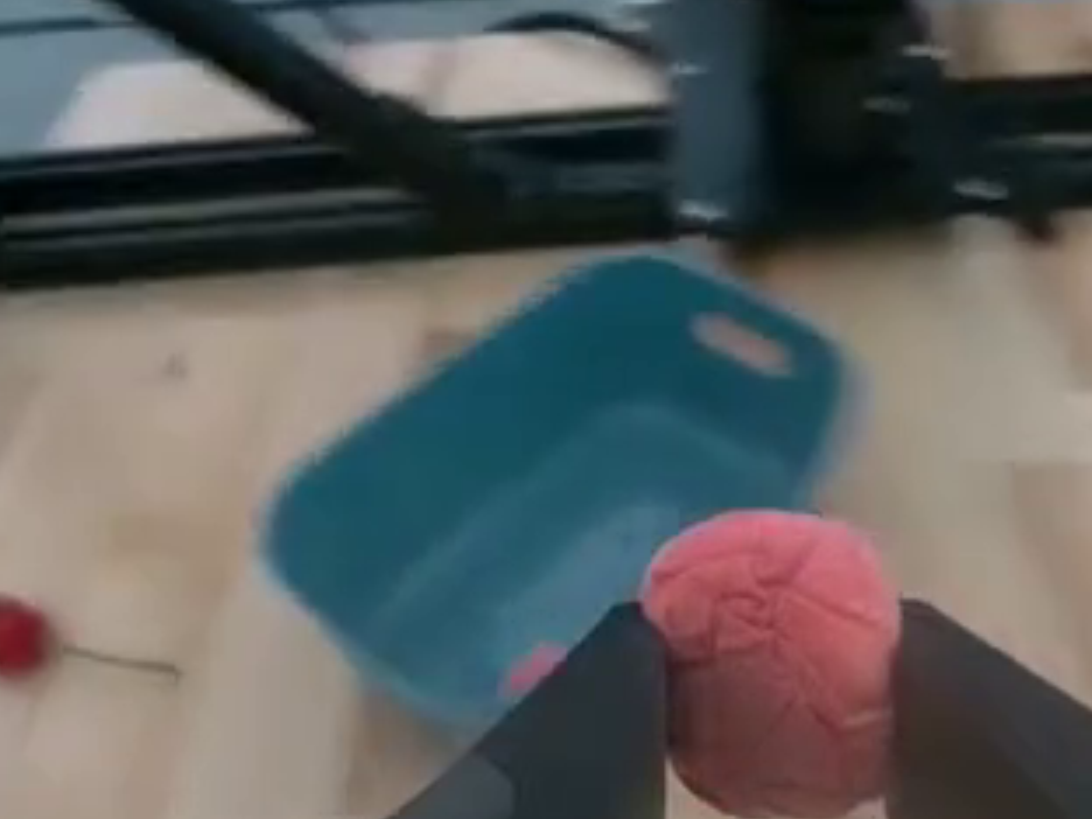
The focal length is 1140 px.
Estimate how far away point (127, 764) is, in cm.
31.3
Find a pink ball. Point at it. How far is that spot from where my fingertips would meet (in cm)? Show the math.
Where the fingertips would meet: at (782, 637), depth ≈ 10.9 cm
Pink ball: at (768, 596), depth ≈ 9.6 cm
Forward = object depth − fingertip depth = 9.6 − 10.9 = -1.3 cm
Right of the fingertips ≈ -0.2 cm
Down from the fingertips ≈ -0.6 cm
Distance = √(forward² + right² + down²) = √((-1.3)² + (-0.2)² + (-0.6)²) = 1.4 cm
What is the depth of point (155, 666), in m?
0.334
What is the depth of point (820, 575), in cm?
9.7
